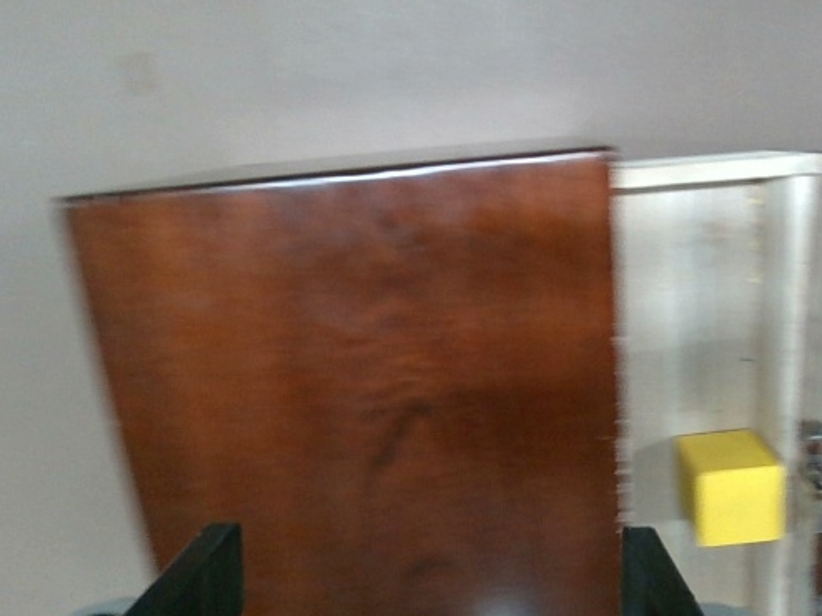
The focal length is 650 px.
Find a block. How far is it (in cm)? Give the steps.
Position in the image: (732, 480)
Edges: (727, 432), (739, 543)
Size in pixels = √((739 − 727)² + (543 − 432)²) = 112 px
Physical size ≈ 6.5 cm
Distance = focal length × physical size / size in pixels = 650 × 6.5 / 112 = 37.7 cm
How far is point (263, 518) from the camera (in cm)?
33.6
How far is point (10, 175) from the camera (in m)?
0.506
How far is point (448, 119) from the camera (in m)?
0.483
